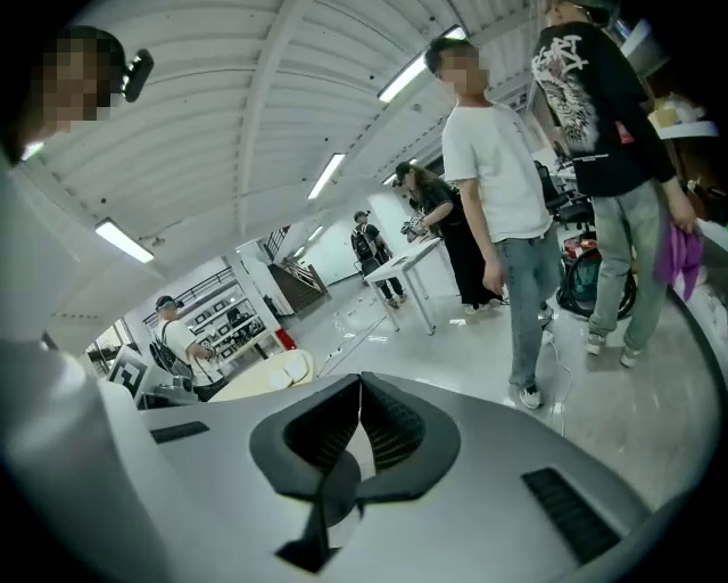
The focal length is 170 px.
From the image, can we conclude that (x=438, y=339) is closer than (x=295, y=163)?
Yes

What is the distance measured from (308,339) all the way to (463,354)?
300.3 cm

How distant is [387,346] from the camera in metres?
1.927

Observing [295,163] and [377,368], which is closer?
[377,368]

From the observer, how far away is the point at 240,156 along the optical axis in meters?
1.606

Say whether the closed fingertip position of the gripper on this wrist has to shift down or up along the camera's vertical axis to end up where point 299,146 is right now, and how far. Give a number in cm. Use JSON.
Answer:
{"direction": "up", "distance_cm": 228.8}

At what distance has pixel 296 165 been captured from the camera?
2608 mm

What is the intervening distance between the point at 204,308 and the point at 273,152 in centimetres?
311.8

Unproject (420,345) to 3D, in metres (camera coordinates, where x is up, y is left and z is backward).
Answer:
(-0.571, -0.605, -1.641)

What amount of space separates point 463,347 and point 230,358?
380.3cm

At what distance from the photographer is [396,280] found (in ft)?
9.940

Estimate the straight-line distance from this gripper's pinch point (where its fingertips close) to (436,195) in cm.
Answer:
146.2

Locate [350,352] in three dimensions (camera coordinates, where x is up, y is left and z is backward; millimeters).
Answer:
(-846, 124, -2221)

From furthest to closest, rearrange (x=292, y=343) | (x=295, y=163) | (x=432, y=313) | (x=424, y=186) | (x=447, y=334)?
1. (x=292, y=343)
2. (x=295, y=163)
3. (x=432, y=313)
4. (x=447, y=334)
5. (x=424, y=186)

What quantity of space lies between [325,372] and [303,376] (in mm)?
1606

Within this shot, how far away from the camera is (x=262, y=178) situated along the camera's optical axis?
2403 millimetres

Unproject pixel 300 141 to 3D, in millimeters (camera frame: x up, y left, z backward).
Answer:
(2242, 902, -2082)

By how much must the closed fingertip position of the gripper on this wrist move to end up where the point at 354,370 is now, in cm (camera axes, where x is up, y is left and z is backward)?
(-85.6, 5.8, -170.8)

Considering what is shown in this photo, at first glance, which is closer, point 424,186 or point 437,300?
point 424,186

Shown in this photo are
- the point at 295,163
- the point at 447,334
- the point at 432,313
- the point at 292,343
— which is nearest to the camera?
the point at 447,334

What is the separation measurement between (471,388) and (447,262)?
4.978 feet

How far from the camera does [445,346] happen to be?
4.660 feet

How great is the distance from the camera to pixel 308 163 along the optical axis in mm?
2752

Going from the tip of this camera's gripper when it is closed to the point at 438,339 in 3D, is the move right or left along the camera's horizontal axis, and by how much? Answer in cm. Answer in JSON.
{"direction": "right", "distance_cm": 77.0}

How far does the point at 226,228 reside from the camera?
3114 mm

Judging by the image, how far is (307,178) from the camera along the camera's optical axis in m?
3.238

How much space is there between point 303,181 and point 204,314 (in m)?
3.396
